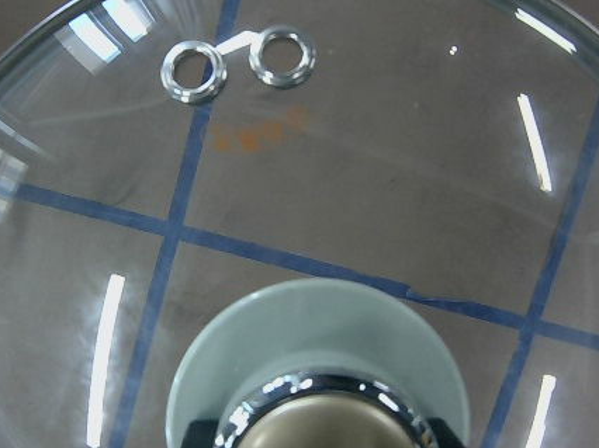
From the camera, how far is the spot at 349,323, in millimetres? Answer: 149 mm
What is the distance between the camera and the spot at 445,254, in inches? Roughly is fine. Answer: 15 in
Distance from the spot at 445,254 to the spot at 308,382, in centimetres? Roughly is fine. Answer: 27 cm
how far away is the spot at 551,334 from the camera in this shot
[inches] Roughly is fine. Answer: 16 in
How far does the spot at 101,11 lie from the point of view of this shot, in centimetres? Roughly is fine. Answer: 18 cm
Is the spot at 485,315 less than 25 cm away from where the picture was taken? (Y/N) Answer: N
